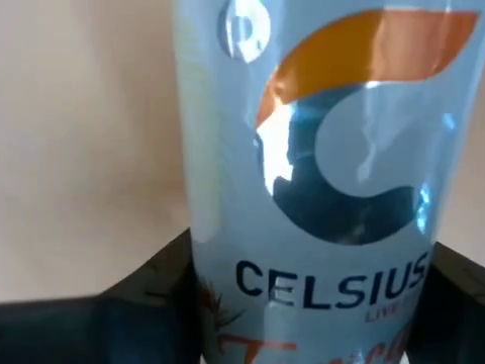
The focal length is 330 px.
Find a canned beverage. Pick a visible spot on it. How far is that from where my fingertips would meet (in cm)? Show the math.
Where the fingertips would meet: at (294, 237), depth: about 10.9 cm
Canned beverage: at (327, 84), depth: about 4.8 cm
Forward = object depth - fingertip depth = 4.8 - 10.9 = -6.1 cm
Right of the fingertips: about -0.1 cm
Down from the fingertips: about -3.3 cm
Distance = sqrt(forward^2 + right^2 + down^2) = sqrt((-6.1)^2 + (-0.1)^2 + (-3.3)^2) = 6.9 cm
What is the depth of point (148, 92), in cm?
10.1
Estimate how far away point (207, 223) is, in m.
0.062
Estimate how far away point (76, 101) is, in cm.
9.9
